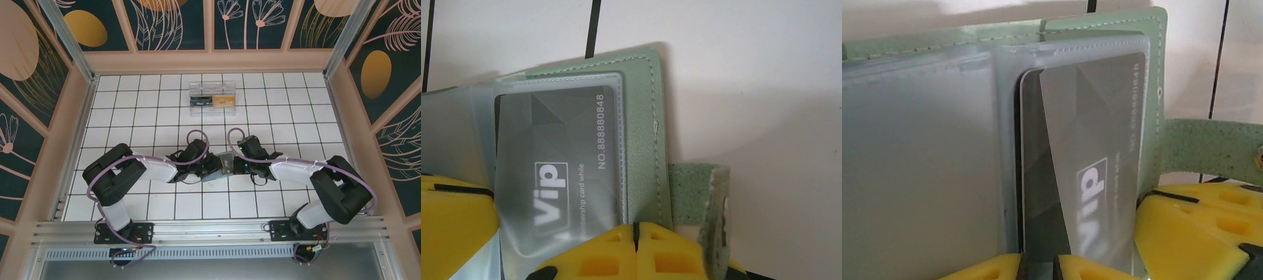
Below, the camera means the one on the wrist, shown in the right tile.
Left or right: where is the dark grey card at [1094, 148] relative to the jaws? right
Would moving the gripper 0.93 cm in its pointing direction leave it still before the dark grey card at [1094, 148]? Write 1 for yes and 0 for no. 1
